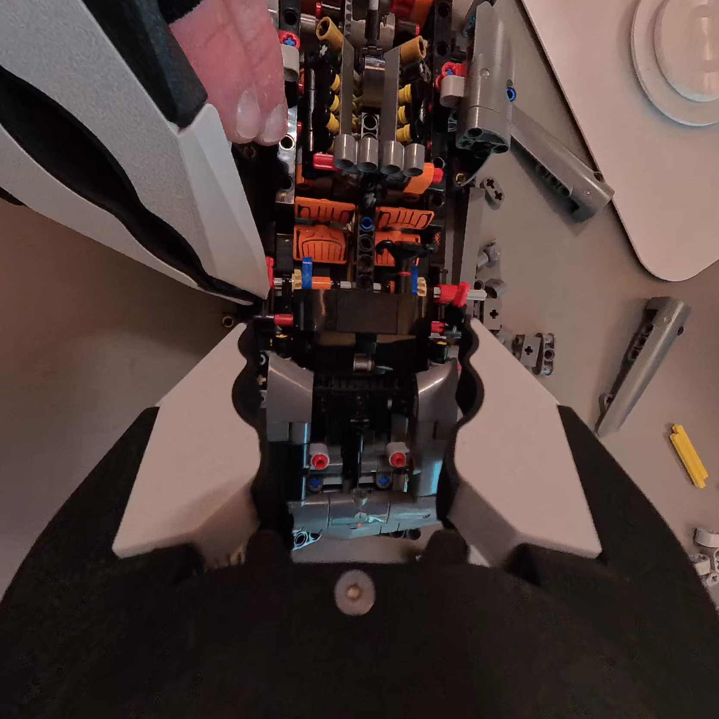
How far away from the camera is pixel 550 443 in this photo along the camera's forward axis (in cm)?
7.9

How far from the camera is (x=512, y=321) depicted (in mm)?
191

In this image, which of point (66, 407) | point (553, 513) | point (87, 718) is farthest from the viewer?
point (66, 407)

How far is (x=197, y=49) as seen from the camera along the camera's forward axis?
0.072 meters

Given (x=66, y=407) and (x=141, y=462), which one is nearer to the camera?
(x=141, y=462)

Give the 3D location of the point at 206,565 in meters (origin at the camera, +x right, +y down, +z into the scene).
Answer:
(-0.028, 0.038, 0.065)

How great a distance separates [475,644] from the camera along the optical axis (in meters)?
0.046

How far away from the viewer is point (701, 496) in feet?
0.726

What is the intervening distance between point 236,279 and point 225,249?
0.013 m

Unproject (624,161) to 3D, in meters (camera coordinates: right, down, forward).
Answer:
(0.149, -0.112, 0.193)

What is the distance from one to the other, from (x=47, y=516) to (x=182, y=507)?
0.144 meters

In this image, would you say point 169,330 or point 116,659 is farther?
point 169,330

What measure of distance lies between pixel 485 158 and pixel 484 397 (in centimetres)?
9.6

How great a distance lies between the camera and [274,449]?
12.8 centimetres

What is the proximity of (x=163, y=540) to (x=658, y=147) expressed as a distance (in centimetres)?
29.0

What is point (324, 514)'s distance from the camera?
133 millimetres

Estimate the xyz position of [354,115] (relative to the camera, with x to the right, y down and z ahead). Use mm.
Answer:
(-2, -91, 127)

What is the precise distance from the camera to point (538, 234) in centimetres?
19.1

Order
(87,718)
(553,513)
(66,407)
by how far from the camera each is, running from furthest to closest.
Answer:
(66,407), (553,513), (87,718)

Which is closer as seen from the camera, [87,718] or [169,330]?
[87,718]

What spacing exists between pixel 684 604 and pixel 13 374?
0.222 metres

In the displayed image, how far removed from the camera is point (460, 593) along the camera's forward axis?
50mm
